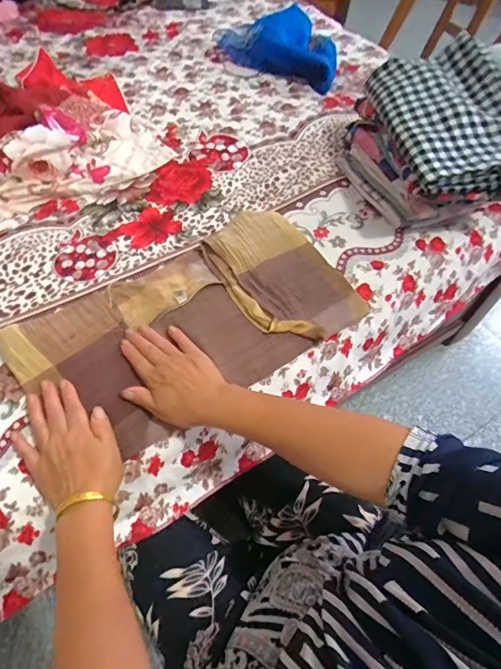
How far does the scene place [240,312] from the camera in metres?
0.516

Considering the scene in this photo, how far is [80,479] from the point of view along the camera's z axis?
1.294ft

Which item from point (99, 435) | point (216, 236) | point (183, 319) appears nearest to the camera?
point (99, 435)

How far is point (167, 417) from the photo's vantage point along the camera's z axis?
0.427m

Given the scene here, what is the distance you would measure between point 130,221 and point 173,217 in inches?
2.56

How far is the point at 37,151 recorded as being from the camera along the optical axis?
0.608 m

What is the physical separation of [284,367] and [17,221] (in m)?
0.455

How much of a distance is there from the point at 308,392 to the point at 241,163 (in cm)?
41.4

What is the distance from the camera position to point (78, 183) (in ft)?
2.126

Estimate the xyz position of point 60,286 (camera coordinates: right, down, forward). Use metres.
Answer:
(-0.256, -0.062, 0.545)

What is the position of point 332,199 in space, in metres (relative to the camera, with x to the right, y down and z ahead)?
(0.128, -0.209, 0.650)

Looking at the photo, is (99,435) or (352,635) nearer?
(352,635)

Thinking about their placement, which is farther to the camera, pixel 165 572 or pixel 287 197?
pixel 287 197

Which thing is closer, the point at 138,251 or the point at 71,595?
the point at 71,595

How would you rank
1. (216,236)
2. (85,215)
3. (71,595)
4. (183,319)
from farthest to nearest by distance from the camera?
(85,215) > (216,236) > (183,319) > (71,595)

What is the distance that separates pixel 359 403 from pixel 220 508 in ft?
1.713

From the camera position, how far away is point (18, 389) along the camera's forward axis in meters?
0.458

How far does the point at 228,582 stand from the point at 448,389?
789 millimetres

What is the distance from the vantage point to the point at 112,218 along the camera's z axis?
624 mm

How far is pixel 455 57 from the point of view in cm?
60.9

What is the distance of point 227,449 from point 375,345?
257 millimetres

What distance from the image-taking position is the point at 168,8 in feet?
3.325

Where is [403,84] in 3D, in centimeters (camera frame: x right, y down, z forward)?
(21.8, -35.2, 60.2)
